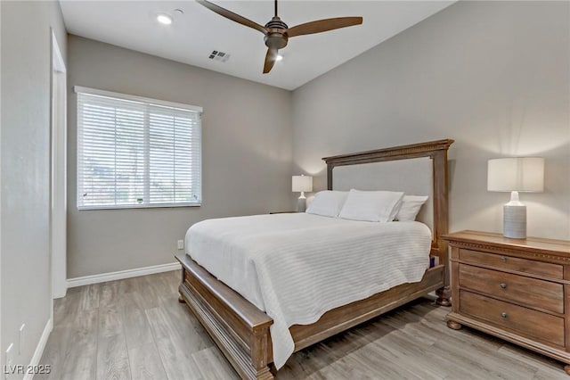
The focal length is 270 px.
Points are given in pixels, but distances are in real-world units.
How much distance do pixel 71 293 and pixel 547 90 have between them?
16.4 feet

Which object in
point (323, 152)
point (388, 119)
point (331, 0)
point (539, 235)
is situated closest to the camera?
point (539, 235)

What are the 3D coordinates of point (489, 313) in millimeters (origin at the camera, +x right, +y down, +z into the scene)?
(1549, 935, 2025)

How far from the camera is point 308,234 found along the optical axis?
1.98 m

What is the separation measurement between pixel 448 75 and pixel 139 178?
3919mm

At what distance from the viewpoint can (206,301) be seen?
2.16m

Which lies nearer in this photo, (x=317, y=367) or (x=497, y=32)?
(x=317, y=367)

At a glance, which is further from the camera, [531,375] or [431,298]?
[431,298]

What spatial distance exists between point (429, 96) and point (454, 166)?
829 mm

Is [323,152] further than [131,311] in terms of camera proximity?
Yes

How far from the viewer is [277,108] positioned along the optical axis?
4949mm

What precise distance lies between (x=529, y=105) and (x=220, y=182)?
12.3 ft

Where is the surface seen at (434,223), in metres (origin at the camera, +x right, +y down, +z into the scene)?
(1.55, 0.35, 2.78)

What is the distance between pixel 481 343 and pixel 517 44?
249 centimetres

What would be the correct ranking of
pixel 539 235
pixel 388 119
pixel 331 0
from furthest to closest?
pixel 388 119 > pixel 331 0 > pixel 539 235

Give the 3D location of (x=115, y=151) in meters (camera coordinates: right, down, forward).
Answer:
(-2.19, -0.50, 3.46)

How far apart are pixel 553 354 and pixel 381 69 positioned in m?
3.18

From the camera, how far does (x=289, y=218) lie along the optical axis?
119 inches

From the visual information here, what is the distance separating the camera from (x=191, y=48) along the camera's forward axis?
139 inches

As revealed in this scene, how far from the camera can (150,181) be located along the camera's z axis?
12.2 ft

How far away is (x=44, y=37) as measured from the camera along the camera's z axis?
203 cm

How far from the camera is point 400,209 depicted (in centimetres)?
285

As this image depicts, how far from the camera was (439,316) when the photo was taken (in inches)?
95.5
